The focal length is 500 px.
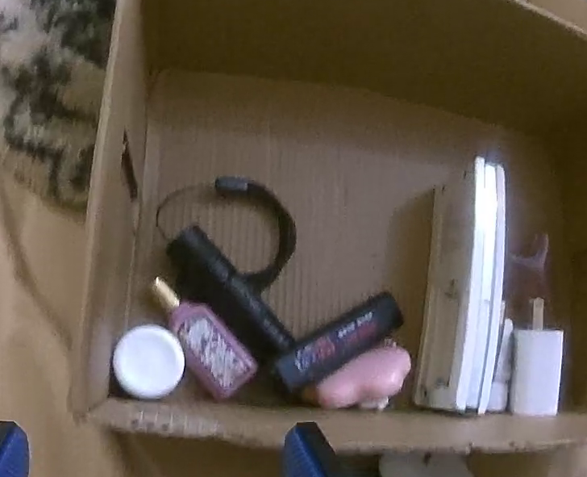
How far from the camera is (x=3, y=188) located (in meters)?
0.23

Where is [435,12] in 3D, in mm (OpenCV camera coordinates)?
(73, -106, 214)

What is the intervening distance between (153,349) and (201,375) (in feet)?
0.13

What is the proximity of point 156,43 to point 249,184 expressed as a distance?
0.09m

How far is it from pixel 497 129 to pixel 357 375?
19.4cm

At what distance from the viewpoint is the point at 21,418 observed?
0.594ft

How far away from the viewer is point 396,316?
0.787 ft

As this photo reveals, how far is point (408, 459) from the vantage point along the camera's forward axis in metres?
0.20

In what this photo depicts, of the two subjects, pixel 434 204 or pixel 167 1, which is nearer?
pixel 167 1

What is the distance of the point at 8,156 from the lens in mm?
234

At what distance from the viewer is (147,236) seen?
0.23 meters

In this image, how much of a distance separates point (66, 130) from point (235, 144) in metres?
0.09

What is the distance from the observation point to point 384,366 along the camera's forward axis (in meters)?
0.22

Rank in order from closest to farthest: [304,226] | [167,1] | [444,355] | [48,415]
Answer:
[48,415], [167,1], [444,355], [304,226]

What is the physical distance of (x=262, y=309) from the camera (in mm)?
218

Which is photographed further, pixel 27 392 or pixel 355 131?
pixel 355 131

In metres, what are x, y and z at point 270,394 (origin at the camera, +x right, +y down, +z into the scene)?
(-0.009, 0.069, 0.216)

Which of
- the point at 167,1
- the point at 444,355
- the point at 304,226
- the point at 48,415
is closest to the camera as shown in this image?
the point at 48,415

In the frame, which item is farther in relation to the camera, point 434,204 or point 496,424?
point 434,204

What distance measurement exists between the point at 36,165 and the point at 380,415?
206 millimetres

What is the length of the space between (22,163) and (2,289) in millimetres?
69

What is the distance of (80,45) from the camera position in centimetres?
22.4

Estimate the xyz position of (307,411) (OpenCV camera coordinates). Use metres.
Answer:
(0.008, 0.071, 0.199)
